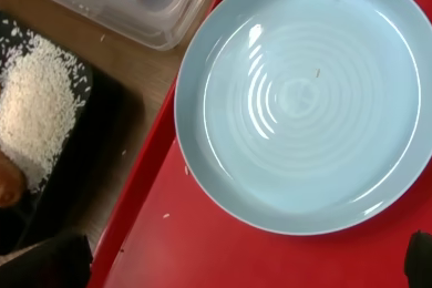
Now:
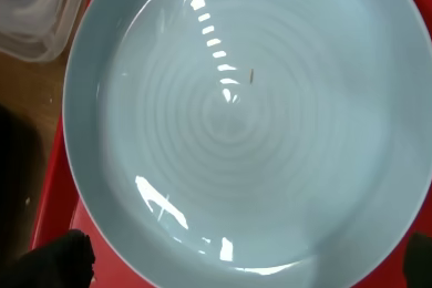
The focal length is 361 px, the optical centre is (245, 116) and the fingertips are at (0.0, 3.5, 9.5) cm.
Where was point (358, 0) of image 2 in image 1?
[399, 32]
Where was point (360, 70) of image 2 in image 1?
[394, 78]
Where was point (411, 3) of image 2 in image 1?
out of view
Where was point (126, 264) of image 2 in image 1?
[208, 196]
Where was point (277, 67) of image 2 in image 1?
[336, 69]
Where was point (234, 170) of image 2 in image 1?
[295, 137]
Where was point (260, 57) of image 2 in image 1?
[324, 61]
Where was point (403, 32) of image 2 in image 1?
[427, 56]
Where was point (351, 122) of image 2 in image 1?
[384, 112]
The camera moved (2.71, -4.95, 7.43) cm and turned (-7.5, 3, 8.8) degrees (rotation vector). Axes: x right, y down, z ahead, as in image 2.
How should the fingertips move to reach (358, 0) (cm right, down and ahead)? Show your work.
Same point in image 1: (399, 32)
Lens distortion: small
With the camera's turn undone = (399, 32) rotated by (7.5, -3, -8.8) degrees = (365, -39)
Disparity in y = -39 - 0 = -39 px
Pixels from centre = -39 - 116 = -155 px
Depth = (focal length × move down - pixels from centre × move ahead) / disparity = (361 × (-4.95) - (-155) × 7.43) / (-39) = (-1786.95 - (-1151.65)) / (-39) = -635.3 / (-39) = 16.3 cm
Right of the camera = (x - centre x) × depth / focal length = (358 - 245) × 16.3 / 361 = 5.1 cm
Down from the camera = (y - centre y) × depth / focal length = (0 - 116) × 16.3 / 361 = -5.2 cm
From the fingertips = (right, down, depth) - fingertips = (5.1, -5.2, 16.3) - (0.0, 3.5, 9.5) = (5.1, -8.7, 6.8) cm
Would closing now pinch that exact spot? no
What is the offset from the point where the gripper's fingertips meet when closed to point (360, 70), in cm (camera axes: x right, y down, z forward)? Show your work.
Same point in image 1: (394, 78)
Lens distortion: small
With the camera's turn undone = (394, 78) rotated by (7.5, -3, -8.8) degrees = (365, 9)
Disparity in y = 9 - 70 = -61 px
Pixels from centre = 9 - 116 = -107 px
Depth = (focal length × move down - pixels from centre × move ahead) / disparity = (361 × (-4.95) - (-107) × 7.43) / (-61) = (-1786.95 - (-795.01)) / (-61) = -991.94 / (-61) = 16.3 cm
Right of the camera = (x - centre x) × depth / focal length = (360 - 245) × 16.3 / 361 = 5.2 cm
Down from the camera = (y - centre y) × depth / focal length = (70 - 116) × 16.3 / 361 = -2.1 cm
From the fingertips = (right, down, depth) - fingertips = (5.2, -2.1, 16.3) - (0.0, 3.5, 9.5) = (5.2, -5.6, 6.8) cm
Would closing now pinch that exact spot? no
